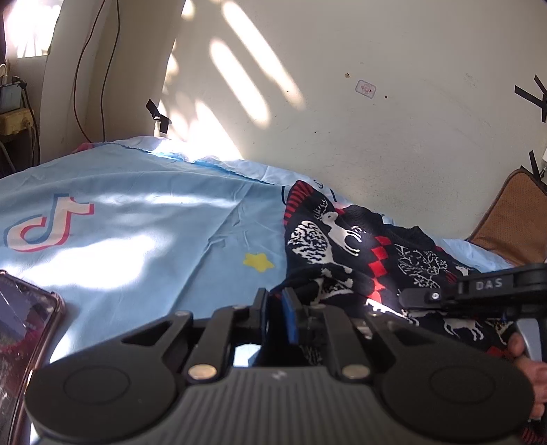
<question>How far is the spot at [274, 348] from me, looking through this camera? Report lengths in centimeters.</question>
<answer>13.3 centimeters</answer>
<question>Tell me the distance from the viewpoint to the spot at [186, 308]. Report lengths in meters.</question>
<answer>0.166 meters</answer>
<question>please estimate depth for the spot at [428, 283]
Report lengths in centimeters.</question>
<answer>26.0 centimeters</answer>
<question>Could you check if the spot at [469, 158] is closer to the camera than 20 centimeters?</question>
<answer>no</answer>
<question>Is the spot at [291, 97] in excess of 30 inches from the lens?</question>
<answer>no</answer>
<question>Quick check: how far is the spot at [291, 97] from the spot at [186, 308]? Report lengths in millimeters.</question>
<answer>396 millimeters</answer>
